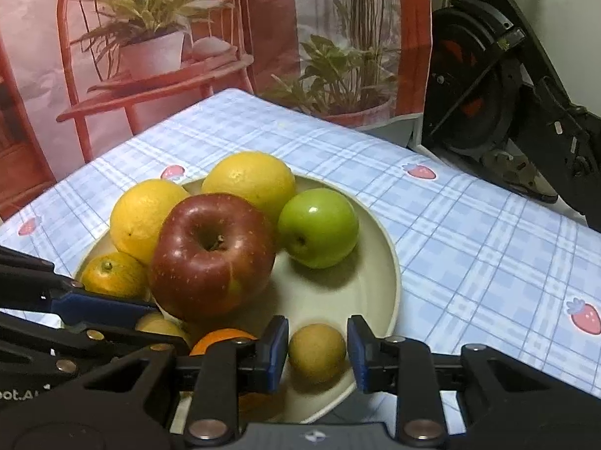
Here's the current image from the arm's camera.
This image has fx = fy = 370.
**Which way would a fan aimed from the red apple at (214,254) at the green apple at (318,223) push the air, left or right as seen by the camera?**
right

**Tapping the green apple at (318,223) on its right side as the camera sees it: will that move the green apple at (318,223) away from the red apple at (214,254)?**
no

